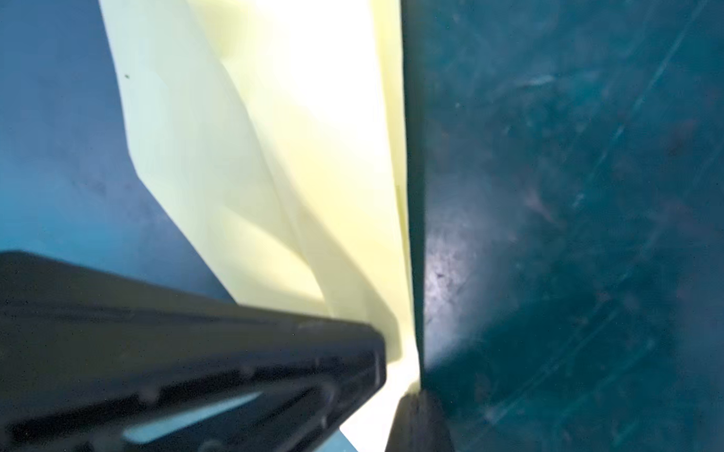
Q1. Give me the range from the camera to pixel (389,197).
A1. Around 8.6 cm

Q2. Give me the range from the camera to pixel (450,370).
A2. Around 9.0 cm

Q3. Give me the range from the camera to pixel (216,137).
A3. Around 11.0 cm

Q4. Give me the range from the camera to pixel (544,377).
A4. Around 7.9 cm

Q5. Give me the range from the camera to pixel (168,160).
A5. Around 12.4 cm

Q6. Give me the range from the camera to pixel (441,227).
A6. Around 8.2 cm

